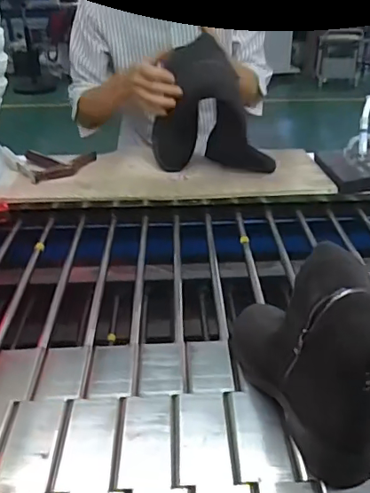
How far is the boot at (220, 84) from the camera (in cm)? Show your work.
Edges: (210, 35), (210, 160)
Physical size ~ 26.8 cm
Size in pixels = 160 - 35 = 125 px
Focal length ~ 520 px
Depth = focal length * physical size / size in pixels = 520 * 26.8 / 125 = 111.5 cm
